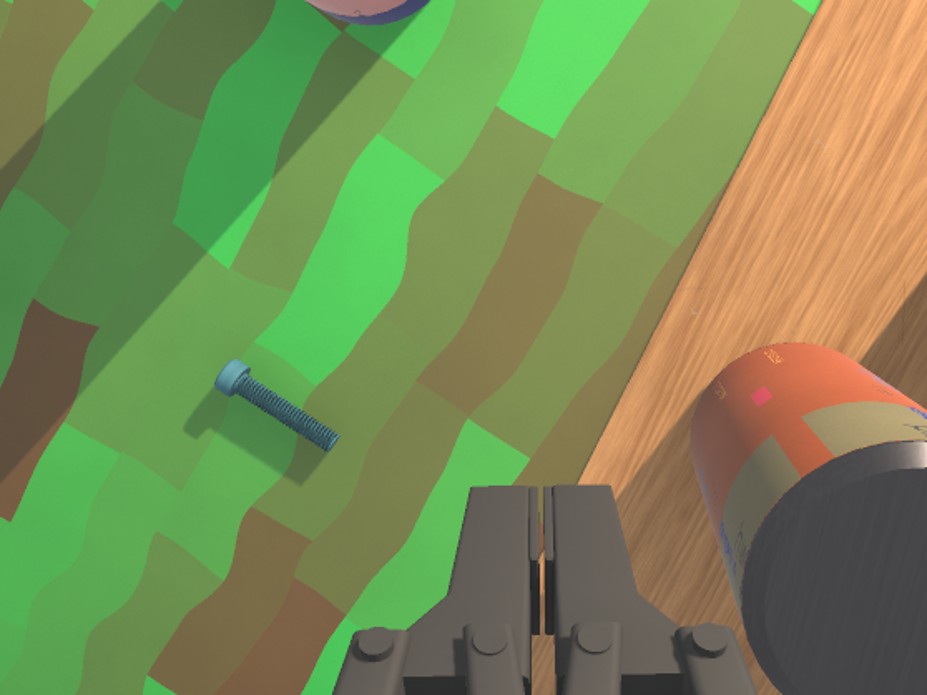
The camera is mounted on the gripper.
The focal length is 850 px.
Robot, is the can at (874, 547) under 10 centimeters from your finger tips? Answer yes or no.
yes
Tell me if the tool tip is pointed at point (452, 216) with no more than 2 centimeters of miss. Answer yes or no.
no
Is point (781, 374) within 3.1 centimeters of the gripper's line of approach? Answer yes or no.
no
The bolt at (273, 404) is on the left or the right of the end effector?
The bolt at (273, 404)? left.
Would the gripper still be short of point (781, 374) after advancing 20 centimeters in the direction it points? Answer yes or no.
no
